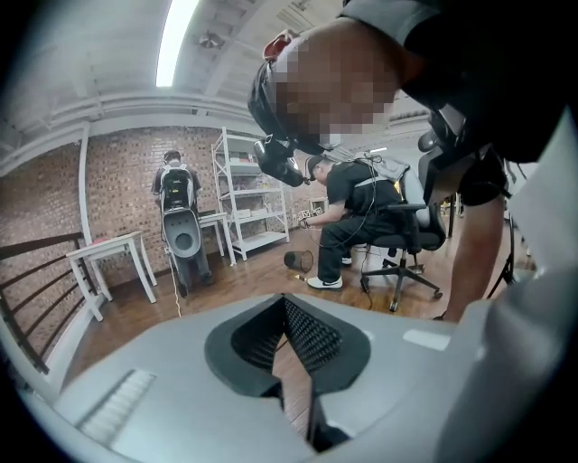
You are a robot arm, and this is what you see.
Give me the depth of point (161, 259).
Maybe 1480 mm.
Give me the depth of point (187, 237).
Maybe 1058 mm.
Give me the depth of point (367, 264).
Maybe 1289 mm.
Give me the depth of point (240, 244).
Maybe 1753 mm.
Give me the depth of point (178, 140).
Maybe 1461 mm.
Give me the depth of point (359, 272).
Maybe 1179 mm.
